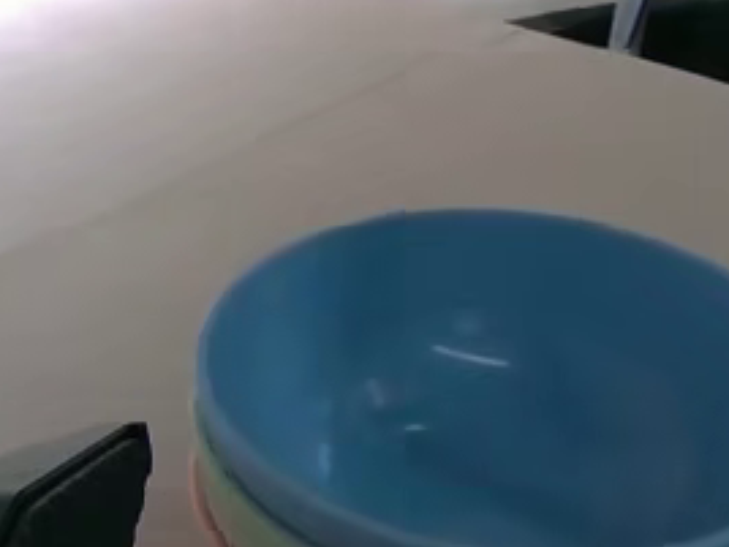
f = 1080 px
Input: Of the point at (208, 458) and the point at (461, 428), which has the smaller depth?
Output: That's the point at (208, 458).
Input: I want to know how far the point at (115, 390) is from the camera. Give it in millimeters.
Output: It's about 334 millimetres away.
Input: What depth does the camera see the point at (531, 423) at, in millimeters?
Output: About 267 millimetres from the camera.
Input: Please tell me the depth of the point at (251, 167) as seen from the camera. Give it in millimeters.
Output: I'd estimate 490 millimetres.
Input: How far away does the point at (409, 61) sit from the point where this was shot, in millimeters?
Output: Approximately 648 millimetres.
